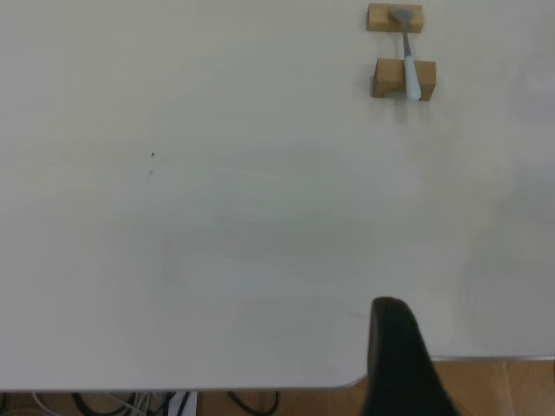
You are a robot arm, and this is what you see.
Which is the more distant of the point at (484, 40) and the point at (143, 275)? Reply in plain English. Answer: Looks like the point at (484, 40).
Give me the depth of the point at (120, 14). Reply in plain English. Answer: Close to 642 millimeters.
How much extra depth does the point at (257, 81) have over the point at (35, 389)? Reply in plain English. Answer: Looks like 130 millimeters.
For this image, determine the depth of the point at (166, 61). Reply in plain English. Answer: Depth: 609 millimeters.
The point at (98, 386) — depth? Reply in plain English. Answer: Looks like 462 millimeters.
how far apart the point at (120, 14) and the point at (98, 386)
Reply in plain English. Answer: My estimate is 430 millimeters.
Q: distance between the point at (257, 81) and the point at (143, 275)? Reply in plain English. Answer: I get 248 millimeters.
